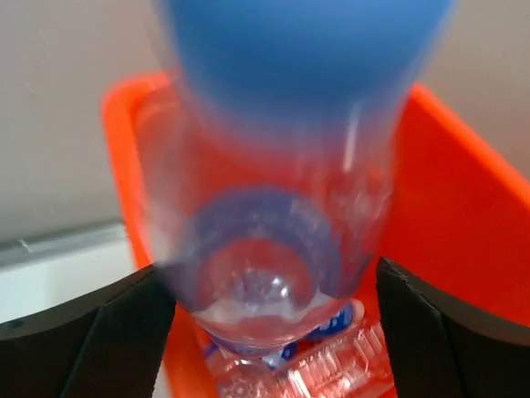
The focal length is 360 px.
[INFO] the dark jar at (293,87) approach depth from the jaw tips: no dark jar visible
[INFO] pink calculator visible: no
[INFO] bin (x, y): (474,183)
